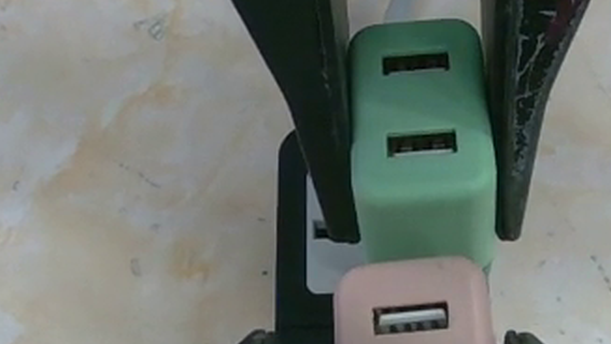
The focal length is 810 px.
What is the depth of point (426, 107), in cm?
14.6
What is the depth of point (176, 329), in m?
0.215
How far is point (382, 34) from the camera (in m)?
0.152
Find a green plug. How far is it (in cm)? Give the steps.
Location: (425, 172)
Edges: (353, 146), (491, 144)
Span in pixels = √((491 − 353)² + (146 − 144)²) = 138 px
Physical span ≈ 2.4 cm
Distance from the camera = focal length × physical span ÷ span in pixels = 810 × 2.4 ÷ 138 = 14.1 cm
